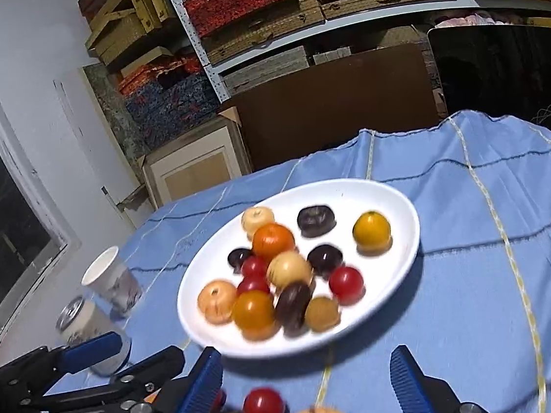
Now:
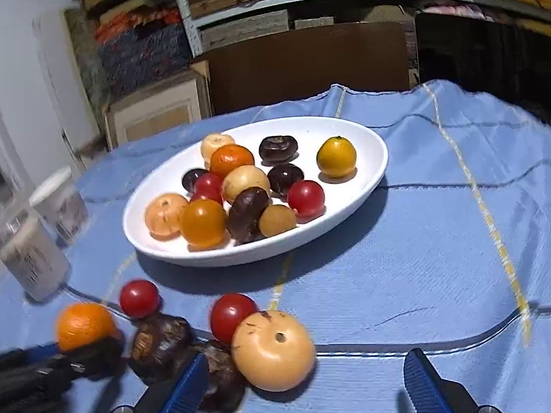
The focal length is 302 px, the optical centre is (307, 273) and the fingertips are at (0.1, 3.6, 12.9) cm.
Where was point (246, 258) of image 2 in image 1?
[295, 351]
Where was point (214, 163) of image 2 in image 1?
[256, 245]
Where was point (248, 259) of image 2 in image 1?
[297, 351]
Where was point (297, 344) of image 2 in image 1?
out of view
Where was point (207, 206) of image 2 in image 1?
[256, 299]
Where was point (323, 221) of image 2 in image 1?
[364, 310]
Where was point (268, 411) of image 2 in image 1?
out of view
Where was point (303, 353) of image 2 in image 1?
out of view
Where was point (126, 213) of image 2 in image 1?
[179, 299]
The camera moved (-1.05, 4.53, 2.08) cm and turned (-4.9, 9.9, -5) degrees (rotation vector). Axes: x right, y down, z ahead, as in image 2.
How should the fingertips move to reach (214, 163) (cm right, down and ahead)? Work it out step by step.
In image 1: (256, 245)
Lens distortion: too large to triangulate
Estimated depth ~ 27.1 cm
Right of the camera ~ -9.1 cm
Down from the camera ~ -10.8 cm
Offset = (right, down, depth) - fingertips = (-9.1, -10.8, 27.1) - (0.1, 3.6, 12.9) = (-9.2, -14.4, 14.2) cm
Between the fingers? no
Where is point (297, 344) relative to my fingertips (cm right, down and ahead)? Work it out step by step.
In image 1: out of view, so can't triangulate
Estimated depth ~ 14.0 cm
Right of the camera = (x - centre x) * depth / focal length = (297 - 307) * 14.0 / 302 = -0.5 cm
Down from the camera = (y - centre y) * depth / focal length = (344 - 273) * 14.0 / 302 = 3.3 cm
Offset = (right, down, depth) - fingertips = (-0.5, 3.3, 14.0) - (0.1, 3.6, 12.9) = (-0.6, -0.3, 1.1) cm
Between the fingers? maybe
